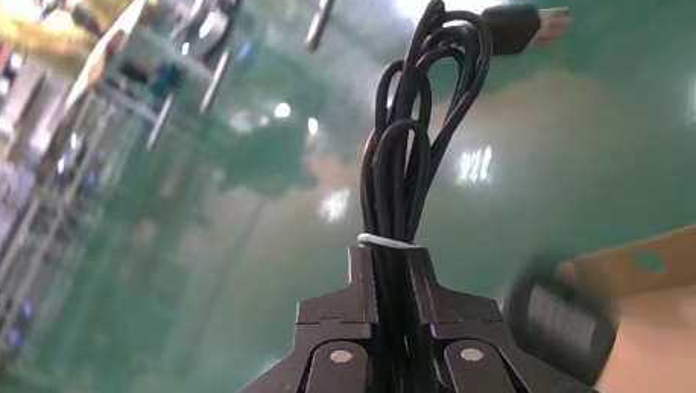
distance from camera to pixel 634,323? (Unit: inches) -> Approximately 19.4 inches.
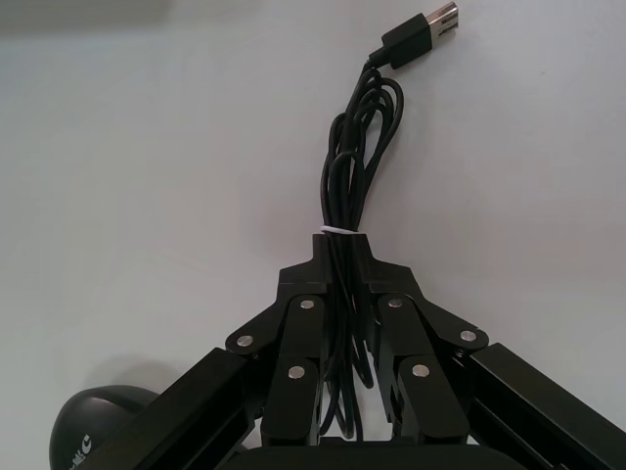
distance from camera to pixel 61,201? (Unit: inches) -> Approximately 9.0 inches.
